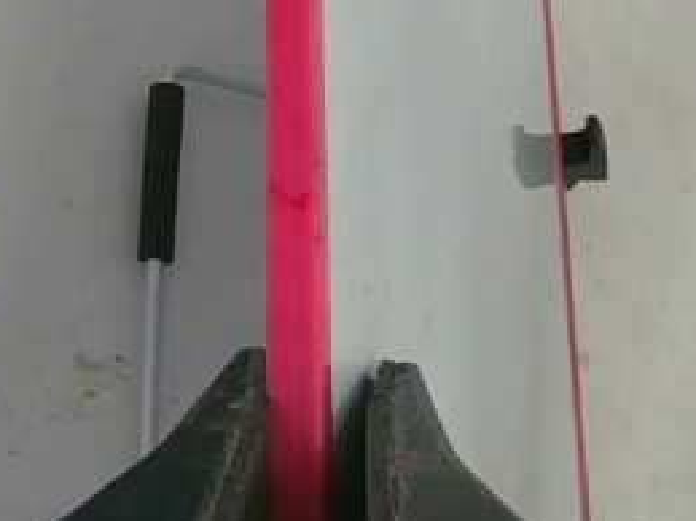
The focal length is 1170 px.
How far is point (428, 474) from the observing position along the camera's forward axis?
0.103 m

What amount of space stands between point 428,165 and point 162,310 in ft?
0.466

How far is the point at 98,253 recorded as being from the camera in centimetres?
32.5

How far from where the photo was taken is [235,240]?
0.350 m

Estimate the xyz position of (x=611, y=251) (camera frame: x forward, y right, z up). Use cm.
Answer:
(44.4, 10.1, 0.4)

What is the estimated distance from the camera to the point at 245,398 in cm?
12.5

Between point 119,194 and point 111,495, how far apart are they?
0.241 metres

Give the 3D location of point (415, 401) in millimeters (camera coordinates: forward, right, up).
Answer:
(125, 7, -15)

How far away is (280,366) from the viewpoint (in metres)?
0.124

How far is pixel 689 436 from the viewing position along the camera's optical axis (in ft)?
1.459

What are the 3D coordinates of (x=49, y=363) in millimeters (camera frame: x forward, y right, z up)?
(309, -79, -27)

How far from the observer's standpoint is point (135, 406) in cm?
32.0

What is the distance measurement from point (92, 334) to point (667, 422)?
23.0cm

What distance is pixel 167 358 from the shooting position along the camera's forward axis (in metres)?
0.328

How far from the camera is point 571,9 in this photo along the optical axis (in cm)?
46.3
